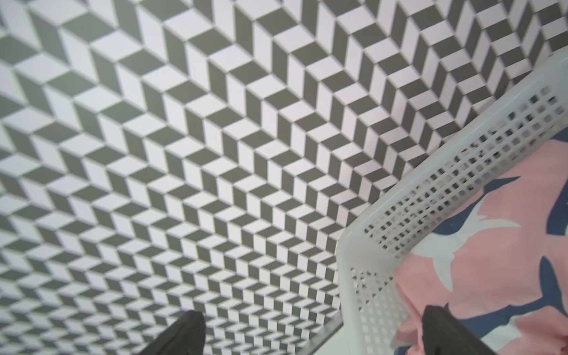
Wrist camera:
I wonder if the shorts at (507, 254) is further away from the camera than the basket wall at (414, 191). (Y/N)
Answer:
N
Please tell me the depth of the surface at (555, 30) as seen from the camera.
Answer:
247 millimetres
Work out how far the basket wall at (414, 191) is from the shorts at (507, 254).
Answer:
114 millimetres
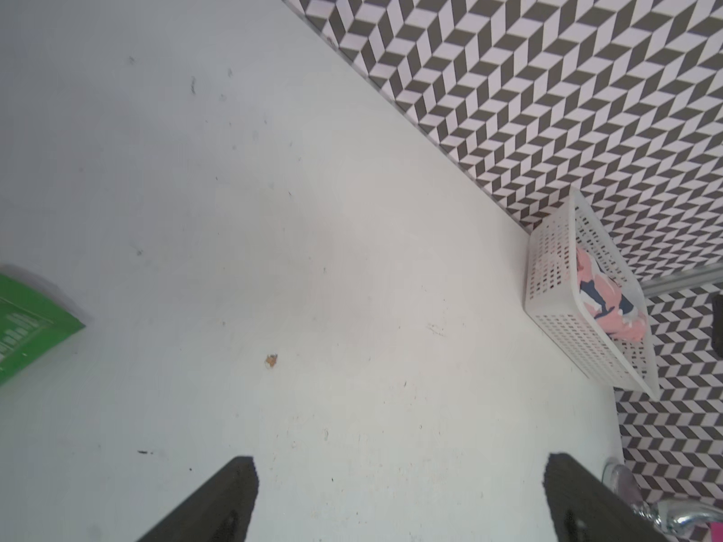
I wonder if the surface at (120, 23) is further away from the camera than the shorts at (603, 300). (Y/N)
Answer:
N
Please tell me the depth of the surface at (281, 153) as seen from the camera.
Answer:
329 millimetres
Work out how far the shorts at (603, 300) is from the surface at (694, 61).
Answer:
338 millimetres
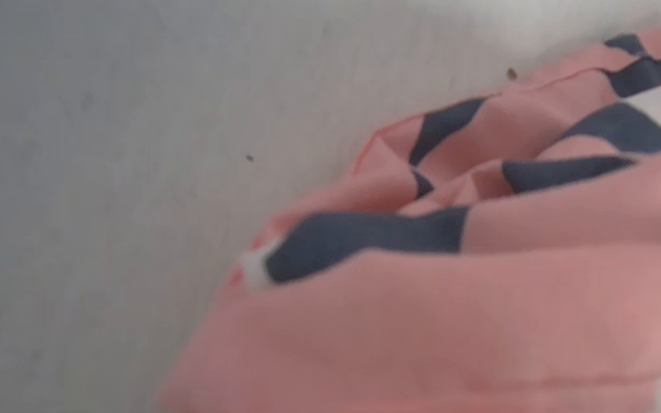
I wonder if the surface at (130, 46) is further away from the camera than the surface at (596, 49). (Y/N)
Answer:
N
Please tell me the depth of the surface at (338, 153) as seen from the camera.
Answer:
88 millimetres
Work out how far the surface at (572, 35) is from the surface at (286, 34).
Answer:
74 millimetres
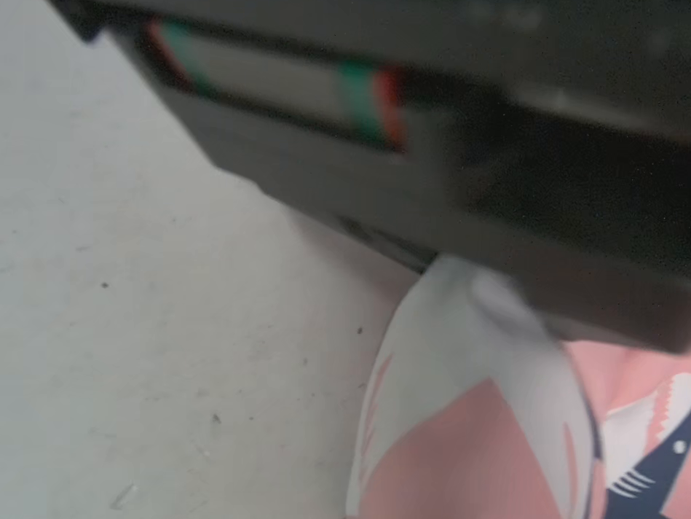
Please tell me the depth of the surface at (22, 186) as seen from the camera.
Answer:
109 millimetres
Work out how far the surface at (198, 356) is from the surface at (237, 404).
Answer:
13 millimetres
